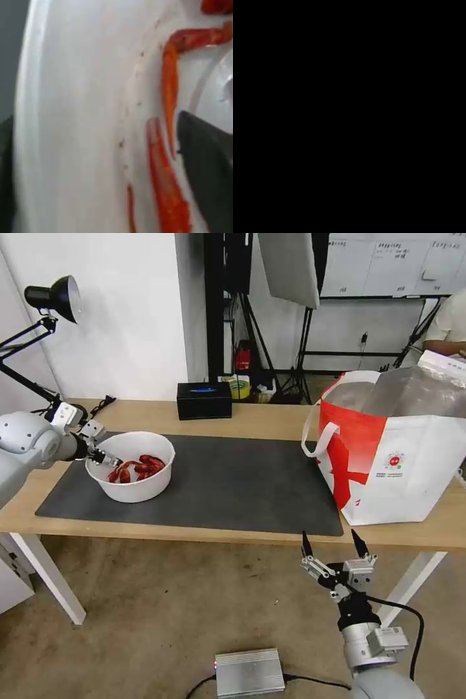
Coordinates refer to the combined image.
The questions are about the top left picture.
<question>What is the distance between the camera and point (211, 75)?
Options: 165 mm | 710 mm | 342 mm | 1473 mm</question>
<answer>165 mm</answer>
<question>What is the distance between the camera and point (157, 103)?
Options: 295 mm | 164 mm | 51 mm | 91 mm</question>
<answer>164 mm</answer>
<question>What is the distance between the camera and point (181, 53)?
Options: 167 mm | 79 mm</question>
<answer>167 mm</answer>
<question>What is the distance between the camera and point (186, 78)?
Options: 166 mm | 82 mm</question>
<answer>166 mm</answer>
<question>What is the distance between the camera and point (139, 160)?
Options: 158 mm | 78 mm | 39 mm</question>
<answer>158 mm</answer>
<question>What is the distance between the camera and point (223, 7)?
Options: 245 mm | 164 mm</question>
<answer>164 mm</answer>
